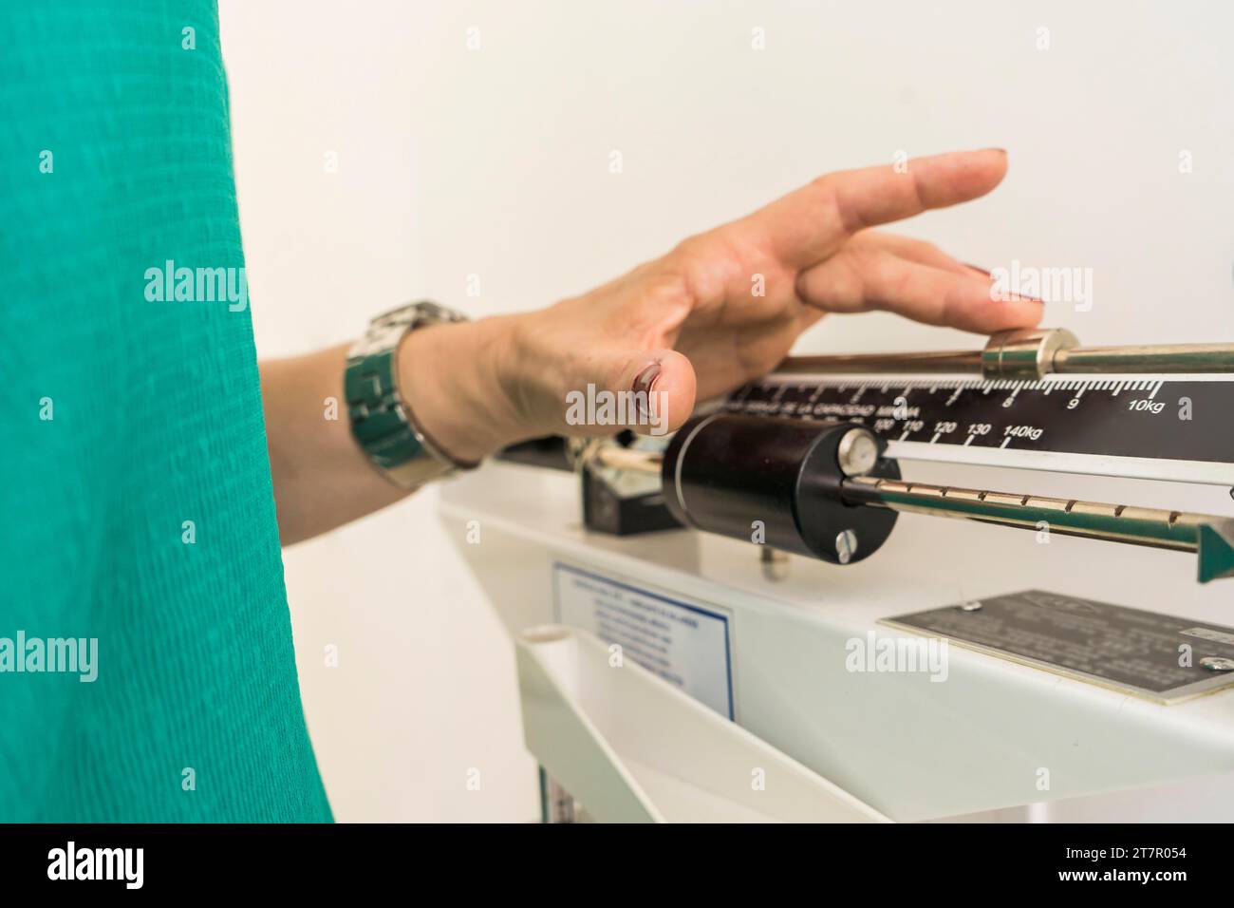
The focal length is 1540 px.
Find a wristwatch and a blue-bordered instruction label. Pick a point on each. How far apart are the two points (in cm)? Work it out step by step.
Wristwatch: at (390, 406), depth ≈ 53.1 cm
Blue-bordered instruction label: at (652, 632), depth ≈ 48.6 cm
Gap in the image plane ≈ 11.5 cm
Depth gap = 53.1 - 48.6 = 4.5 cm
Total distance = sqrt(gap in the image plane^2 + depth gap^2) = sqrt(11.5^2 + 4.5^2) = 12.3 cm
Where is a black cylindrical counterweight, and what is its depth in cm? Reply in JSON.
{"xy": [773, 484], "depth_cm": 41.5}
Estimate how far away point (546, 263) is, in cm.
70.2
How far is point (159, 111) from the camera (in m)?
0.336
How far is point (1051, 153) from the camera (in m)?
0.456
